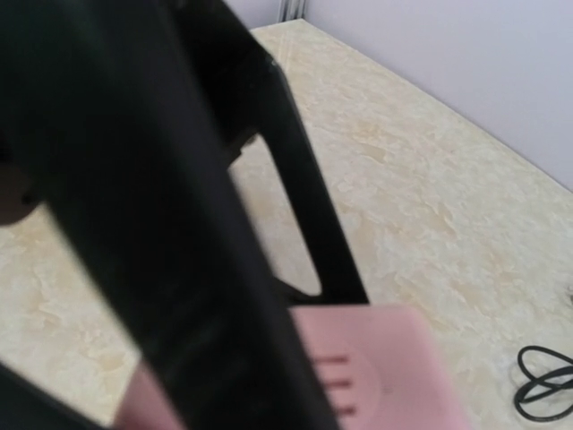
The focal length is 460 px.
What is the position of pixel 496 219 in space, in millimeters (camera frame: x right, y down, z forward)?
(243, 4, 488)

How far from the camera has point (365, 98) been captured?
0.622m

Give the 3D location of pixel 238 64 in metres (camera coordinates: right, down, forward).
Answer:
(-0.012, -0.040, 0.118)

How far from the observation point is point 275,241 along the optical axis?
16.61 inches

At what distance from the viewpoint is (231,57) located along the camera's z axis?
0.112 metres

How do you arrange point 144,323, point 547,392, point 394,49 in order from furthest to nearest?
point 394,49
point 547,392
point 144,323

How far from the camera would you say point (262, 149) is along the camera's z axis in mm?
511

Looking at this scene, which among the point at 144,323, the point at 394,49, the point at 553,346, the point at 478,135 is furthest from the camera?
the point at 394,49

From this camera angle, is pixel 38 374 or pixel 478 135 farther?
pixel 478 135

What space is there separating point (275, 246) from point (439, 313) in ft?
0.524

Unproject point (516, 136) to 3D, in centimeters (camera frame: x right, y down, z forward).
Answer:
(32.5, -10.9, 58.8)

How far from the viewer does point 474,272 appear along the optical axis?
1.406ft

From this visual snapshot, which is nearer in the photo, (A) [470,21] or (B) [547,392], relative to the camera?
(B) [547,392]

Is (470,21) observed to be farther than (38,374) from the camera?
Yes

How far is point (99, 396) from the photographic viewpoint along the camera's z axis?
0.298 metres

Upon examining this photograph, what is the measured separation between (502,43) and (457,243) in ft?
0.965

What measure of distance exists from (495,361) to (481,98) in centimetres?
39.2

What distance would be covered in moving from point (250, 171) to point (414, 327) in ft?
1.336

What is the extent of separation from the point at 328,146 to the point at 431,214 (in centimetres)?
14.4

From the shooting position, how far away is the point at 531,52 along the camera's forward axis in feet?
1.714

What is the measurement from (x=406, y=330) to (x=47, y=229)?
0.387m

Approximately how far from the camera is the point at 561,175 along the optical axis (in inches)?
21.92

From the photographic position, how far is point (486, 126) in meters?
0.618
